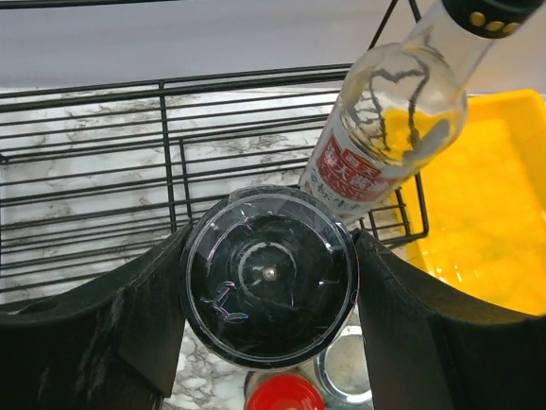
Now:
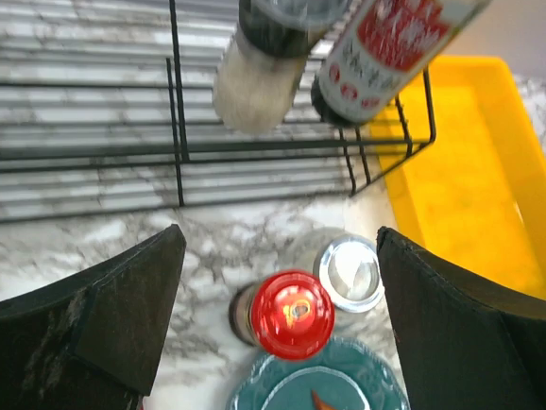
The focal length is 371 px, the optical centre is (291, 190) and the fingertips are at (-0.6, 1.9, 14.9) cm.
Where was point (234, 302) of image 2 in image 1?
[247, 382]
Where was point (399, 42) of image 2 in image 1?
[352, 187]
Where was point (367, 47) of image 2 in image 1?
[327, 183]
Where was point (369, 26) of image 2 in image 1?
[324, 168]
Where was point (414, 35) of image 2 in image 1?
[363, 184]
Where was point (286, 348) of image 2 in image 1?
out of view
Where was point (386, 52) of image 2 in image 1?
[344, 190]
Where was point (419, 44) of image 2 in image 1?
[372, 189]
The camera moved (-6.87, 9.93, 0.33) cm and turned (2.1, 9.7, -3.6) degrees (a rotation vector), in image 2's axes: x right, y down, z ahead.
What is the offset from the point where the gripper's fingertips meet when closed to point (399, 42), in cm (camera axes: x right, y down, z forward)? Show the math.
Same point in image 1: (352, 187)
Lens distortion: small
With the camera's turn undone = (352, 187) rotated by (-2.1, -9.7, 3.6) degrees = (288, 202)
Shift in y = 202 − 42 = 160 px
Pixels from centre = 202 − 190 = 12 px
Depth = (focal length × move down − pixels from centre × move ahead) ÷ shift = (371 × 9.93 − 12 × 0.33) ÷ 160 = (3684.03 − 3.96) ÷ 160 = 3680.07 ÷ 160 = 23.0 cm
Right of the camera = (x − centre x) × depth ÷ focal length = (399 − 291) × 23.0 ÷ 371 = 6.7 cm
Down from the camera = (y − centre y) × depth ÷ focal length = (42 − 190) × 23.0 ÷ 371 = -9.2 cm
Offset = (right, down, depth) − fingertips = (6.7, -9.2, 23.0) − (-0.6, 1.9, 14.9) = (7.3, -11.1, 8.1) cm
Would closing now pinch that exact spot? no
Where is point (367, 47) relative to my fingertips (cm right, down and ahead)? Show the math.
Same point in image 1: (327, 183)
Lens distortion: small
With the camera's turn undone = (327, 183) rotated by (-2.1, -9.7, 3.6) degrees = (264, 197)
Shift in y = 197 − 47 = 150 px
Pixels from centre = 197 − 190 = 7 px
Depth = (focal length × move down − pixels from centre × move ahead) ÷ shift = (371 × 9.93 − 7 × 0.33) ÷ 150 = (3684.03 − 2.31) ÷ 150 = 3681.72 ÷ 150 = 24.5 cm
Right of the camera = (x − centre x) × depth ÷ focal length = (367 − 291) × 24.5 ÷ 371 = 5.0 cm
Down from the camera = (y − centre y) × depth ÷ focal length = (47 − 190) × 24.5 ÷ 371 = -9.4 cm
Offset = (right, down, depth) − fingertips = (5.0, -9.4, 24.5) − (-0.6, 1.9, 14.9) = (5.6, -11.3, 9.6) cm
Would closing now pinch that exact spot? no
